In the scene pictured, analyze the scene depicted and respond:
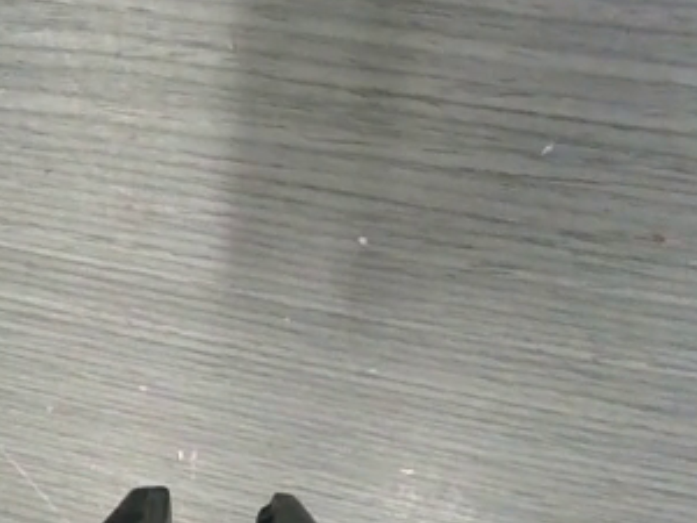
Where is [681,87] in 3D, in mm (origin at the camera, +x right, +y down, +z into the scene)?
(45, -23, 149)

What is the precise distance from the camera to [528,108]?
6.09 inches

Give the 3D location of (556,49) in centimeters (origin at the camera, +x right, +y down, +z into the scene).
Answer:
(2.8, -2.9, 15.0)

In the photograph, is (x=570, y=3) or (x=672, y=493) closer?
(x=570, y=3)

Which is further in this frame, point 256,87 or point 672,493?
point 672,493

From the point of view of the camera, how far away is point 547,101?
0.15m

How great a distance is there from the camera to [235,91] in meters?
0.16

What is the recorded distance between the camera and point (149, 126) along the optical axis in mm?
167

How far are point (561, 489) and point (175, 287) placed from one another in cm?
8.0

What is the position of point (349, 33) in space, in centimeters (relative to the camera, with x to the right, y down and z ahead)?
(0.0, -3.3, 15.4)

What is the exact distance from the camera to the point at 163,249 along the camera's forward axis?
17.8 cm

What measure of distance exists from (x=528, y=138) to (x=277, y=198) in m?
0.04

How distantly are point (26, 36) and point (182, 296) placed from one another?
0.05m

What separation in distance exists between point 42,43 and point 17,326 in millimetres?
58

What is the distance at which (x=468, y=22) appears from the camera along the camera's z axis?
150mm

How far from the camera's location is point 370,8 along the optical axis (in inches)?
5.98

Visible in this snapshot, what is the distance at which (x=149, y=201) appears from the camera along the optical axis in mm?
173

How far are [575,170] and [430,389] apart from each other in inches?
1.84

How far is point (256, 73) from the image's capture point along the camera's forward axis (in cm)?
16.0

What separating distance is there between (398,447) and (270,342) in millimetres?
31
